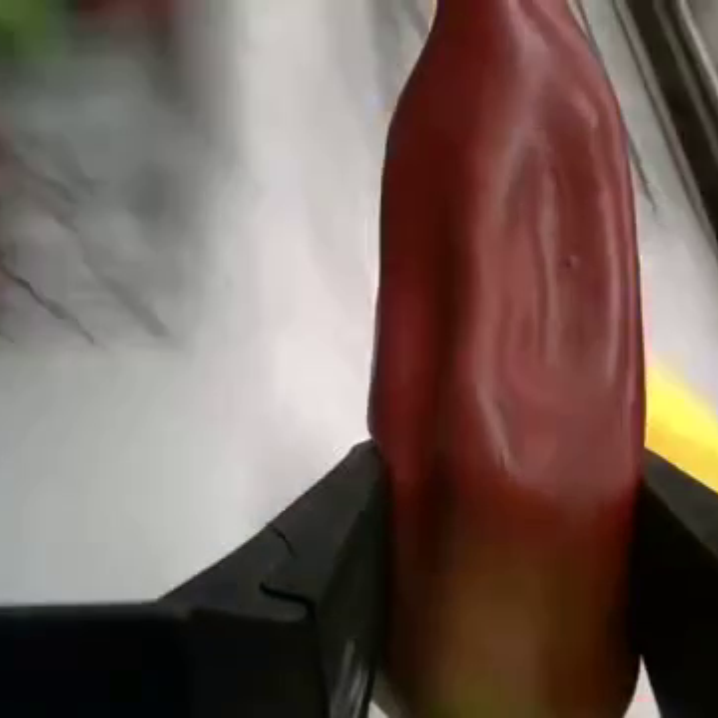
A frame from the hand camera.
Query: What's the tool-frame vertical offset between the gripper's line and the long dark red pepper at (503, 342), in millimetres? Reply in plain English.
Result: 27 mm up in the tool frame.
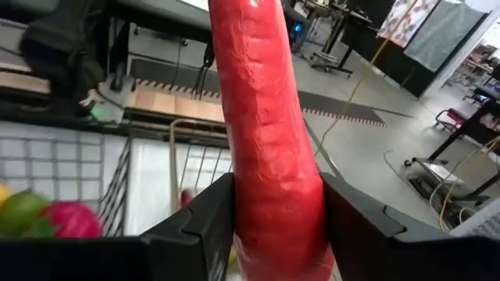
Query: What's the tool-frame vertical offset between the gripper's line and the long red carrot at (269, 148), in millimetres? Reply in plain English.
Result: 21 mm up in the tool frame.
